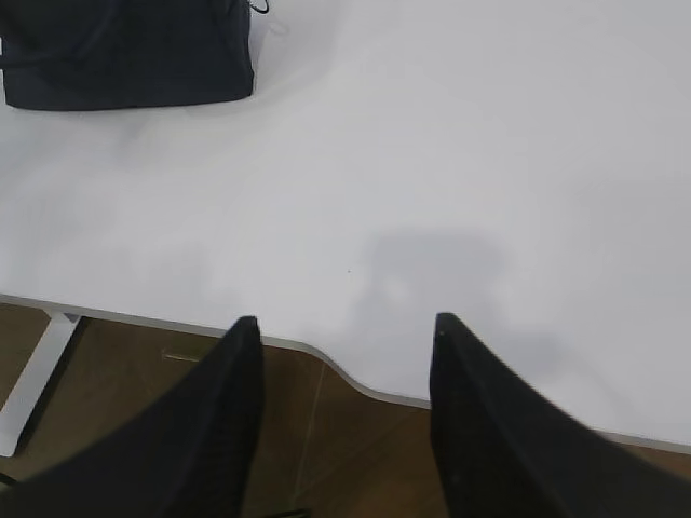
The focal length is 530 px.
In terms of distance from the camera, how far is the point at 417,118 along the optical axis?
48.8 centimetres

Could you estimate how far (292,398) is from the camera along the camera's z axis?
114.3 cm

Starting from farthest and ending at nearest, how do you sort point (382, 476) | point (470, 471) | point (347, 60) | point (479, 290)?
point (382, 476), point (347, 60), point (479, 290), point (470, 471)

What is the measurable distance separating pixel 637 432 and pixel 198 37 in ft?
1.433

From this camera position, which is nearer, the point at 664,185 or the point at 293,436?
the point at 664,185

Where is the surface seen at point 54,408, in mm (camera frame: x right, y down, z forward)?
(-634, 365, 1154)

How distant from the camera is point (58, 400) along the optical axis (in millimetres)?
1163

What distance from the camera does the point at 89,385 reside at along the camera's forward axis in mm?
1180

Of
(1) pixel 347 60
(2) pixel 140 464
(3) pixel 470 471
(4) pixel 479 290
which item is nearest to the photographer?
(2) pixel 140 464

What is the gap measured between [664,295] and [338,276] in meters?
0.232

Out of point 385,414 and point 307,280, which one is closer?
point 307,280

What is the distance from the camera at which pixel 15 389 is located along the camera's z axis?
1.158 meters

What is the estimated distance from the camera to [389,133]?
478 millimetres

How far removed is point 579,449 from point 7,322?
1486 millimetres

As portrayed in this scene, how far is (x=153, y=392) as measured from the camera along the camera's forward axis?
116.8 cm

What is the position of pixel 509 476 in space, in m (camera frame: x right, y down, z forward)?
(0.021, 0.031, 0.069)

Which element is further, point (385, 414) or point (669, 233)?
point (385, 414)

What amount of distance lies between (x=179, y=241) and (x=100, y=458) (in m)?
0.363

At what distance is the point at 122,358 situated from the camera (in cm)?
121.5

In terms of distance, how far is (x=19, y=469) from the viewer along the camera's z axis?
42.66 inches

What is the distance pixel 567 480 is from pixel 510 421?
15 millimetres

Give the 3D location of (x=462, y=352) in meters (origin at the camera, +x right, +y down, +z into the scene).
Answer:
(0.021, 0.021, 0.098)

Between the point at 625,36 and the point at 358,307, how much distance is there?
41.4 centimetres
